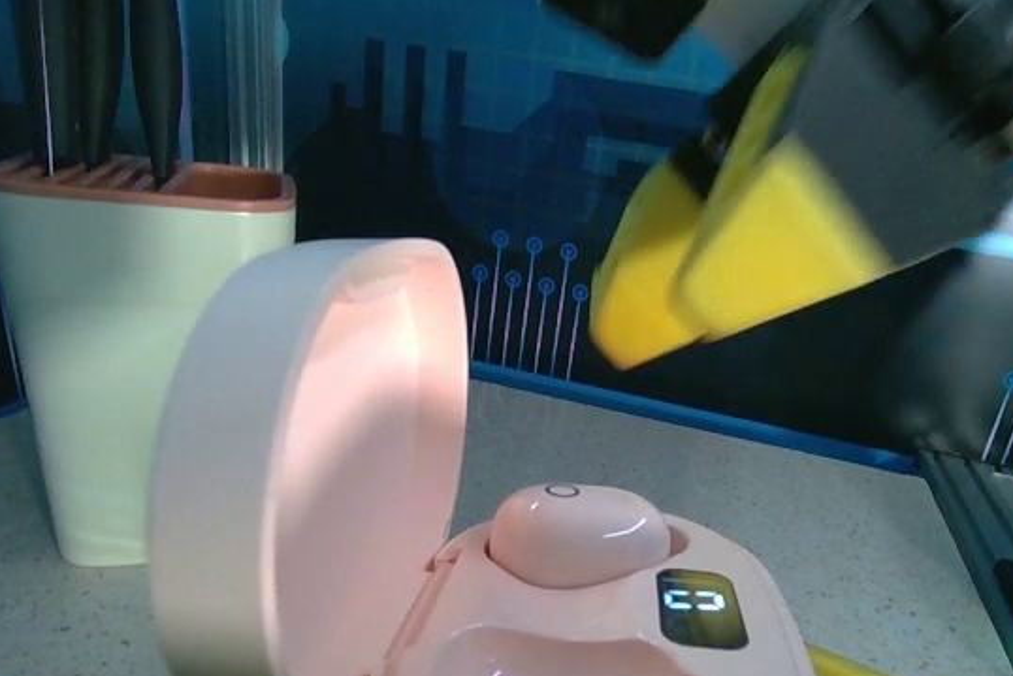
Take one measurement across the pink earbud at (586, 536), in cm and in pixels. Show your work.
Physical size ~ 2.2 cm
Endpoints: (490, 536), (669, 536)
Size in the image = 669 - 490 = 179 px
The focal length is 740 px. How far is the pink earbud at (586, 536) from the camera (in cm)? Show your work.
Distance = focal length * physical size / size in the image = 740 * 2.2 / 179 = 9.1 cm
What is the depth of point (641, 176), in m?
0.706
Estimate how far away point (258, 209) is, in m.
0.346
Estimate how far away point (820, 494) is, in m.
0.607
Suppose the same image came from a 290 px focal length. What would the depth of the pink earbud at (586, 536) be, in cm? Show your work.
Distance = focal length * physical size / size in the image = 290 * 2.2 / 179 = 3.6 cm
